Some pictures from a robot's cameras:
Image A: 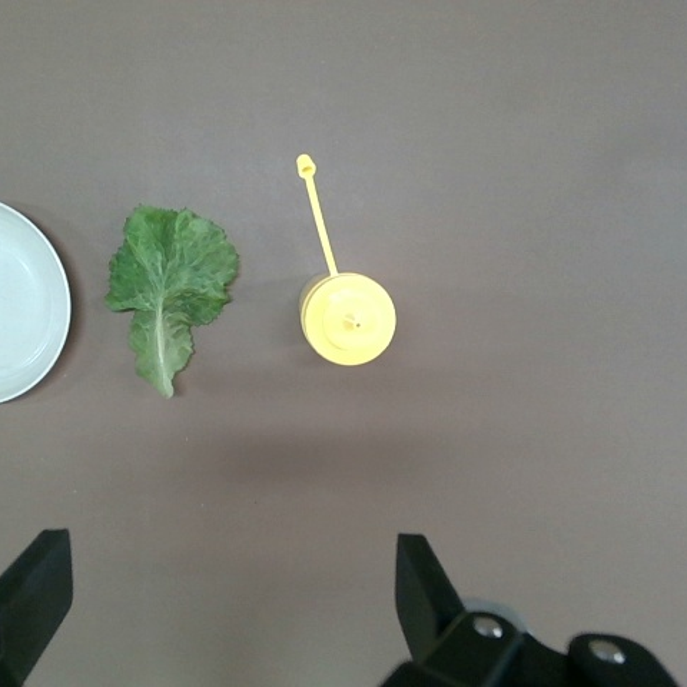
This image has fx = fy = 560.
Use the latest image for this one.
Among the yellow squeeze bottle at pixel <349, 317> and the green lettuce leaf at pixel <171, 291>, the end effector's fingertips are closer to the yellow squeeze bottle.
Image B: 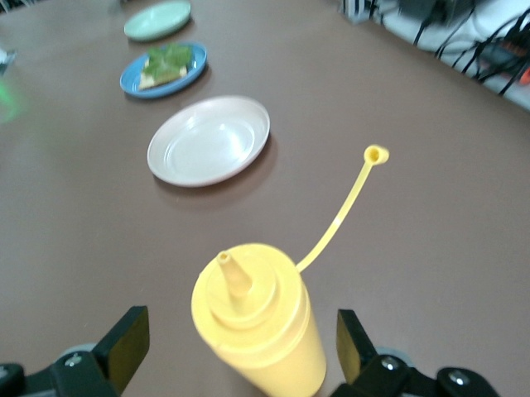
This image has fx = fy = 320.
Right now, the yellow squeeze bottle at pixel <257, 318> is 16 mm from the gripper tips.
